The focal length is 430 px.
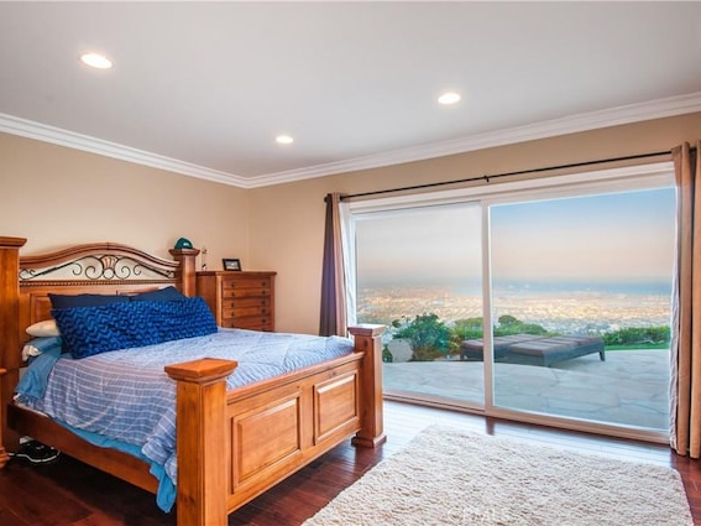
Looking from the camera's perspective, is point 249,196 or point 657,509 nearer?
point 657,509

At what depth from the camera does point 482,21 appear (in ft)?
6.99

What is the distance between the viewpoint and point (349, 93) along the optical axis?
294 cm

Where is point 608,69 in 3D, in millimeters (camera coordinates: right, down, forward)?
(1580, -1181, 2683)

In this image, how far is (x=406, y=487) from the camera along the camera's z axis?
8.56 feet

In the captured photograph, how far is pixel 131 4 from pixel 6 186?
7.31 ft

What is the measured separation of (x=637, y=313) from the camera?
3.50 metres

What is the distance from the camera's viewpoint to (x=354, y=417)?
10.6ft

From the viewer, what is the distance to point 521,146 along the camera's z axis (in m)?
3.80

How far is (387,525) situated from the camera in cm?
221

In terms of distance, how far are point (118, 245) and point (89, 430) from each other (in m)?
1.93

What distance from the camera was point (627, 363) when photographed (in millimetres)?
3565

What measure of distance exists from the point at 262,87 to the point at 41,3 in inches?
47.9

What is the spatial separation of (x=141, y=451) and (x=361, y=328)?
1.74m

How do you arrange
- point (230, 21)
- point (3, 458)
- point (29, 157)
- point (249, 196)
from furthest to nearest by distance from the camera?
point (249, 196) → point (29, 157) → point (3, 458) → point (230, 21)

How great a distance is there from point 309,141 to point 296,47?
1.65 meters

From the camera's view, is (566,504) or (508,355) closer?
(566,504)

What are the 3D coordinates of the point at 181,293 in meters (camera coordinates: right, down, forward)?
(-1.71, 0.31, 4.33)

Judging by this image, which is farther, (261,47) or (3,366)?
(3,366)

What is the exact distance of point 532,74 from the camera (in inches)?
107

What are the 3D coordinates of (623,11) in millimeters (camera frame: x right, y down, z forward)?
(1294, -1191, 2080)

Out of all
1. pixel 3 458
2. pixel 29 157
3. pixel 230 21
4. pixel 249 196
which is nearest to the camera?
pixel 230 21

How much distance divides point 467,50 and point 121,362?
2.71m
